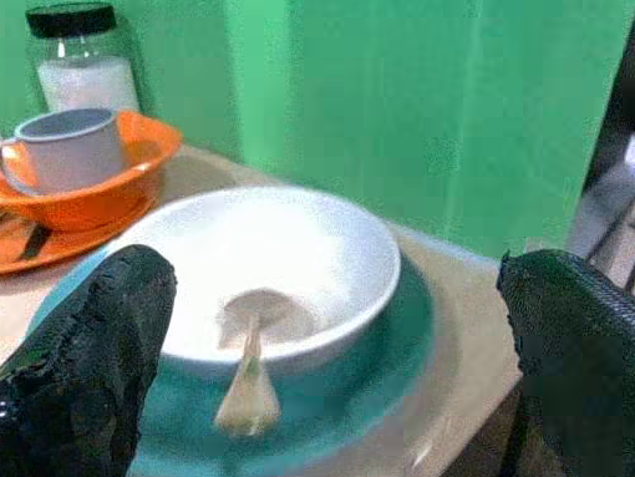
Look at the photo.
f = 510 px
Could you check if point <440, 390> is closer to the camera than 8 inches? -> No
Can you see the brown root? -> No
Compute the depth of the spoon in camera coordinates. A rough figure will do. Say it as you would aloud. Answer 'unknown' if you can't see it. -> Eight inches
